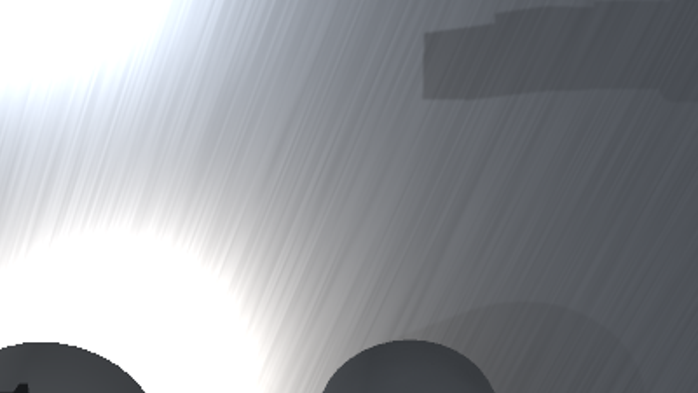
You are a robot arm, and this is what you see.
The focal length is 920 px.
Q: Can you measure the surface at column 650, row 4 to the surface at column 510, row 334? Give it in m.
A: approx 0.111 m
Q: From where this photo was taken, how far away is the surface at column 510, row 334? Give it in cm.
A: The depth is 29.4 cm.
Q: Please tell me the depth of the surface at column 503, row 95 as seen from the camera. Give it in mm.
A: It's 266 mm away.
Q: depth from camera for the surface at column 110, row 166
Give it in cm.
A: Approximately 27.6 cm.
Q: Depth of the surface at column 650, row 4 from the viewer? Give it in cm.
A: Estimated at 25.6 cm.
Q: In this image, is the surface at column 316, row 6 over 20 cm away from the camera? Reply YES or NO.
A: YES
